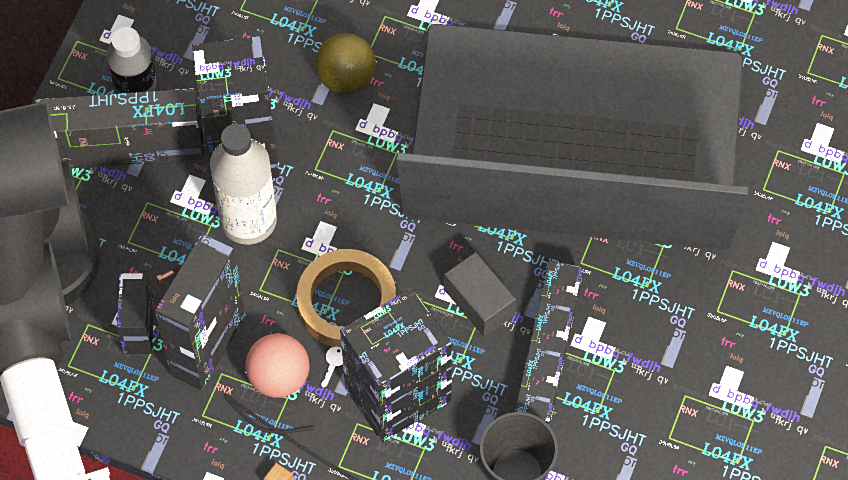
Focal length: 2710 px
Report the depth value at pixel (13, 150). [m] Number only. 2.50
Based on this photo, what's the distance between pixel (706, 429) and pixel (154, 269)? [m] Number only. 0.61
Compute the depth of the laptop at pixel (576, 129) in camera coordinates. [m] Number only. 2.96
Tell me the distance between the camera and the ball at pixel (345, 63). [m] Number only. 2.94
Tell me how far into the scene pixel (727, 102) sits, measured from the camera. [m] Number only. 2.98
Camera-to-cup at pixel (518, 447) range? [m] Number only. 2.81
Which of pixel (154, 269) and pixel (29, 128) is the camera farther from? pixel (154, 269)
